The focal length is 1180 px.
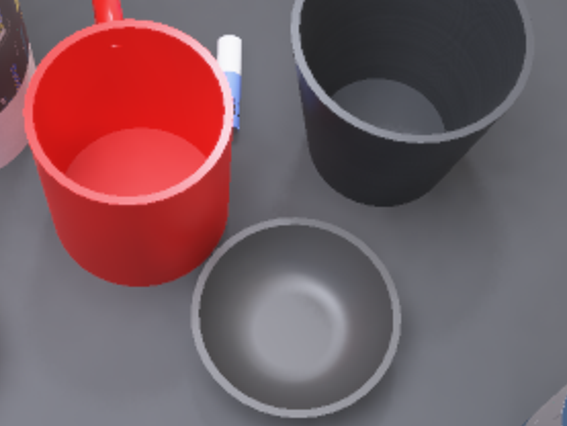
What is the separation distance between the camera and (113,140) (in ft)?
1.641

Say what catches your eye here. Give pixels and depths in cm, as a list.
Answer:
- cup [404, 60]: 50.8 cm

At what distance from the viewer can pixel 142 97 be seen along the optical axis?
1.570 feet

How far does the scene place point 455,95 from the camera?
0.498m

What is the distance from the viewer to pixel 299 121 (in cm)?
51.4
